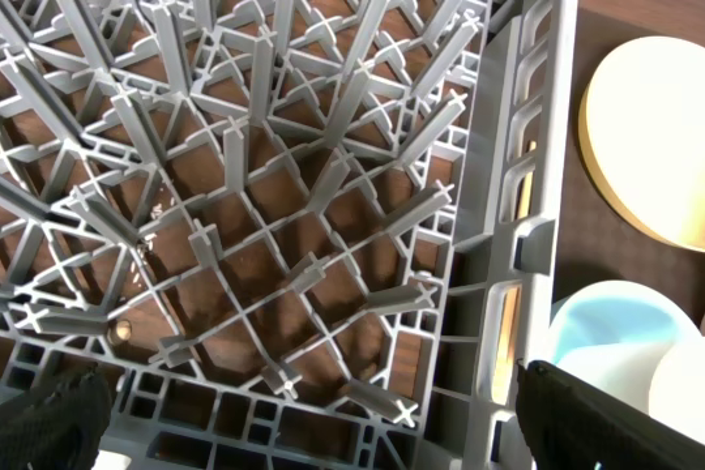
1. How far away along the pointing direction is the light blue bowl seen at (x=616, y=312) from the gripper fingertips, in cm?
about 15.2 cm
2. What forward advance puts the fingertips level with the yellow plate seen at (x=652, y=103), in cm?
about 29.6 cm
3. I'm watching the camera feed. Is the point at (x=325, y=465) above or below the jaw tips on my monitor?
below
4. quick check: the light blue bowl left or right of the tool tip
right
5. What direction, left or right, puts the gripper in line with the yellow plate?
right
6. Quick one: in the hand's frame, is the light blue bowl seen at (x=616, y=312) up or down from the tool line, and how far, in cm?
down 9.3 cm
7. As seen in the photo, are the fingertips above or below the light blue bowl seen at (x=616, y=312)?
below
